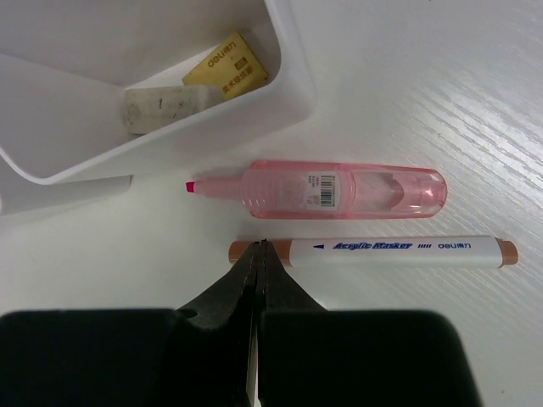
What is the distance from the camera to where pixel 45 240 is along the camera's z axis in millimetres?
197

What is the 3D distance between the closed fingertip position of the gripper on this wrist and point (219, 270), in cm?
3.6

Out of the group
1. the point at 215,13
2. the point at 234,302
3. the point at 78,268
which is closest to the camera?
the point at 234,302

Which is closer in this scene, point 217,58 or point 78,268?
point 217,58

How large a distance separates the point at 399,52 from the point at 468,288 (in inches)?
4.17

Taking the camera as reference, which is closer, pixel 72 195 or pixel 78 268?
pixel 72 195

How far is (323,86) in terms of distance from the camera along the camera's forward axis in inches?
5.82

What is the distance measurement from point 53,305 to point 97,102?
0.134m

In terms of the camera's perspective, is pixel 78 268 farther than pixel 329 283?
Yes

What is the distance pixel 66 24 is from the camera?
10.8 centimetres

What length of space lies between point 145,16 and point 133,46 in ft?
0.064

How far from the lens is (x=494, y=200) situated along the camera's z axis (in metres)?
0.138

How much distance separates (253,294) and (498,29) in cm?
13.7

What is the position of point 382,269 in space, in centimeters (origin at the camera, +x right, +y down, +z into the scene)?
(5.0, 2.9, 15.3)

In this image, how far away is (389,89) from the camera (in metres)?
0.142

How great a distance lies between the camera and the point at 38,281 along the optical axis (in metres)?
0.203

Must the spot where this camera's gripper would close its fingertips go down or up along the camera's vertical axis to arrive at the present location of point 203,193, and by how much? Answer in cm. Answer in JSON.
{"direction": "up", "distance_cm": 2.5}

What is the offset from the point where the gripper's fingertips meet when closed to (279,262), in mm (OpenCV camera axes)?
(7, 0, -33)

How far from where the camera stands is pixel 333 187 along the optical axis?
141mm

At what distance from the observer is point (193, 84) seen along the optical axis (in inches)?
5.67

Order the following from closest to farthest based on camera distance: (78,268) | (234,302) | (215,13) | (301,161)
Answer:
(234,302)
(215,13)
(301,161)
(78,268)

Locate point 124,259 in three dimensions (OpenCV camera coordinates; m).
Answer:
(-0.083, 0.030, 0.186)

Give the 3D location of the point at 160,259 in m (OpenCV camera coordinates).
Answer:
(-0.061, 0.029, 0.180)

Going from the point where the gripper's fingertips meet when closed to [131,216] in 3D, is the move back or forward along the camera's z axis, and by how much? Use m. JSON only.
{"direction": "forward", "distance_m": 0.032}

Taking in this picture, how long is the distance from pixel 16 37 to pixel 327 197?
122mm

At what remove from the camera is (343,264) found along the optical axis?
0.156 meters

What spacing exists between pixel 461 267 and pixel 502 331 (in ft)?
0.110
